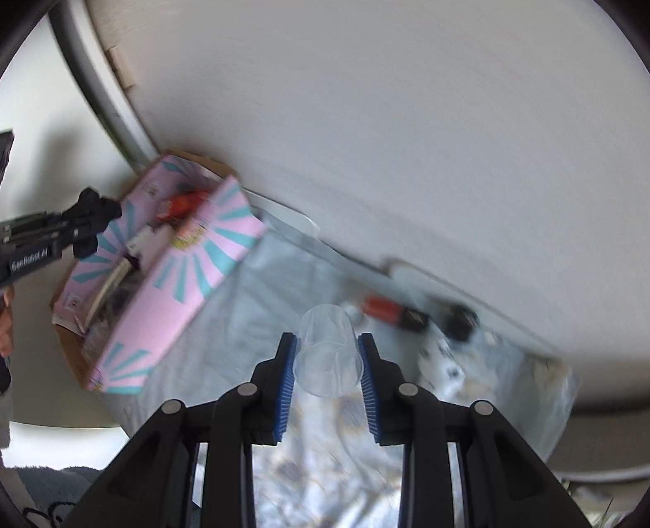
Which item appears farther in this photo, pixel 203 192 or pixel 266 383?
pixel 203 192

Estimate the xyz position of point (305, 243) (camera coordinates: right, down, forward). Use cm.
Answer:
(-2.4, -2.5, 31.2)

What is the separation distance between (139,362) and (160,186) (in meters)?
0.26

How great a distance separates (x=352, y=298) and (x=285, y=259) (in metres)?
0.09

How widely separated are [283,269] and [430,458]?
0.891 ft

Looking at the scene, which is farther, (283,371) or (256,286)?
(256,286)

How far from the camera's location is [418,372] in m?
0.25

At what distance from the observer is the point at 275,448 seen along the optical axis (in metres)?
0.21

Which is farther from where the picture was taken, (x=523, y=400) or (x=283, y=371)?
(x=523, y=400)

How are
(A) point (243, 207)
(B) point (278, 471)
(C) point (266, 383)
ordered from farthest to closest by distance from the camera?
(A) point (243, 207), (B) point (278, 471), (C) point (266, 383)

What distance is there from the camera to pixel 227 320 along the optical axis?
0.914ft

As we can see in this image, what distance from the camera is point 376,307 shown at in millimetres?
265

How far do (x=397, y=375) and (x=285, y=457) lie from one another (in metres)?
0.22

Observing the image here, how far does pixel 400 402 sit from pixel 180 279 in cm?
26.9

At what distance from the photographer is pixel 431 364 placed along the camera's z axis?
218mm

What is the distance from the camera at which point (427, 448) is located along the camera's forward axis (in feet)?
0.16

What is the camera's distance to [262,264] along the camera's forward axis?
0.31 metres

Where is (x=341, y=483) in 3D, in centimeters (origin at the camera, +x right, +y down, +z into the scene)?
(1.8, 23.4, 19.6)

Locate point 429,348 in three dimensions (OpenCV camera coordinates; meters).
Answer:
(0.104, 0.083, 0.227)

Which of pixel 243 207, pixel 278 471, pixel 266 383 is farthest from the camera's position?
pixel 243 207

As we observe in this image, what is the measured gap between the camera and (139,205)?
12.19 inches

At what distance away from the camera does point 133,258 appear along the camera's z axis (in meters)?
0.29

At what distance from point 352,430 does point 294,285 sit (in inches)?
6.94
